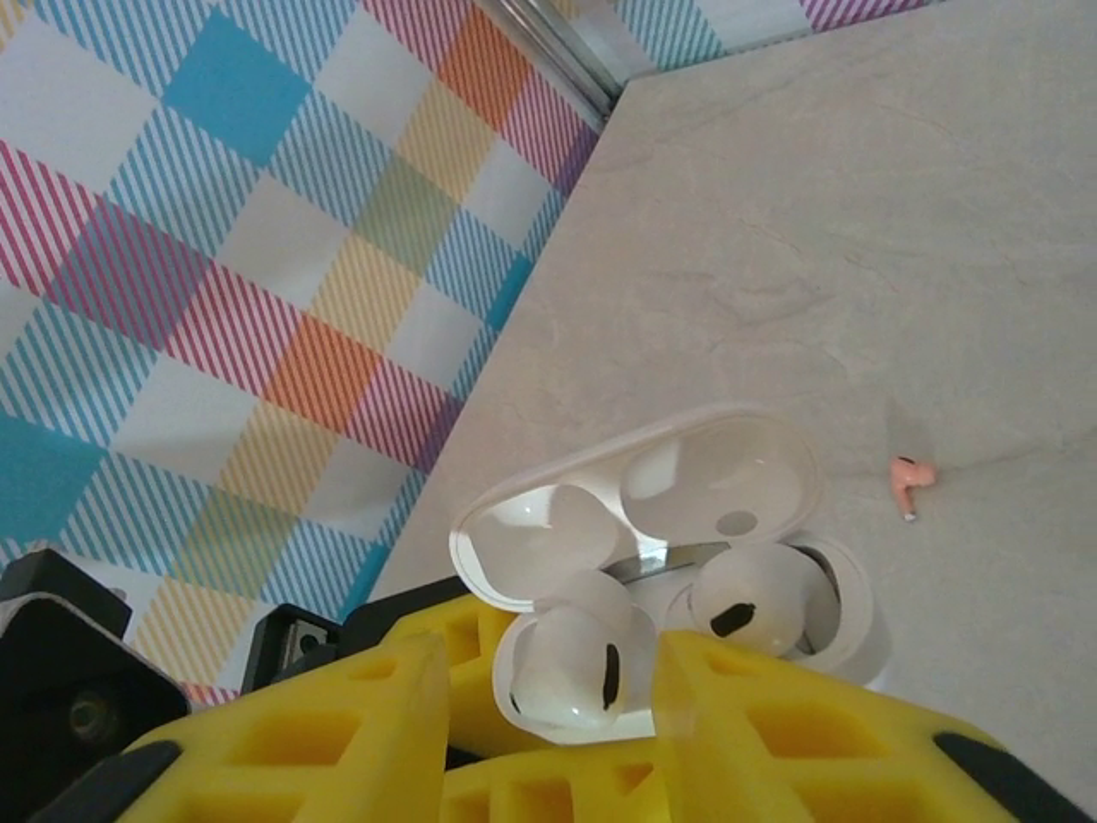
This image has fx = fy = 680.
<question>Estimate the white earbud at (569, 667)'s real width, not how big it looks in the image. [millimetres]</question>
<answer>16</answer>
<question>Estimate the distance from the camera to the white earbud at (569, 667). [millimetres]</question>
<answer>91</answer>
<question>how far the tiny pinkish-orange earbud at (909, 472) from the white earbud at (569, 667)
[millimetres]</question>
<answer>314</answer>
